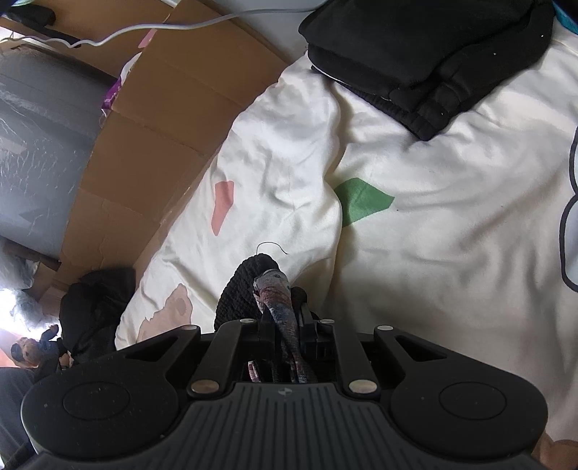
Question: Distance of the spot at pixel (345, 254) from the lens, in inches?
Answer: 7.5 inches

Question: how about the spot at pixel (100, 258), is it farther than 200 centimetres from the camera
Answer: No

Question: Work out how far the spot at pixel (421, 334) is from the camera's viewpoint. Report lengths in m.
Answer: 0.133 metres

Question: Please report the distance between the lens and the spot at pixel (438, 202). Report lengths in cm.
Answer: 15.3 centimetres

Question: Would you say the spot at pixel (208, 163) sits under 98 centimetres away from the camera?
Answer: Yes

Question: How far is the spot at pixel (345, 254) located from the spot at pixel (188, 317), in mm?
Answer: 224 millimetres

